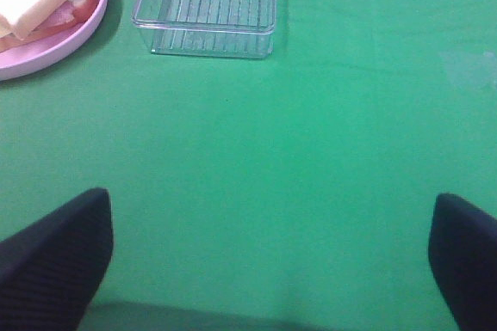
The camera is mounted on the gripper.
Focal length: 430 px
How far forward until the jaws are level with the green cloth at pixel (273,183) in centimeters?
21.4
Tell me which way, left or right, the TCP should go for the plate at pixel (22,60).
left
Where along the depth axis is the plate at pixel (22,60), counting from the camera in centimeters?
37.9
